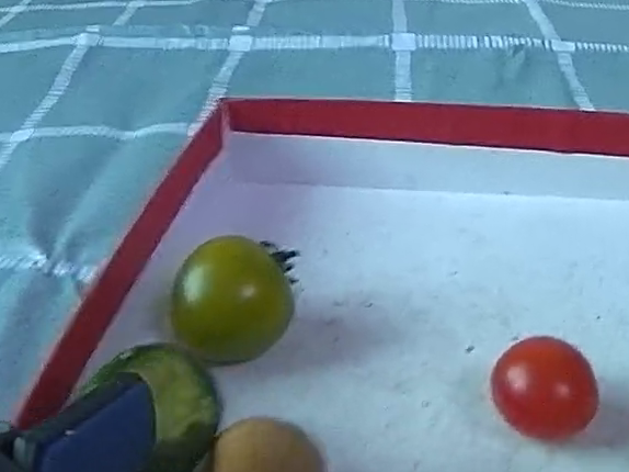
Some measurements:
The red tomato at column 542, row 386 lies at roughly 19 cm from the camera.
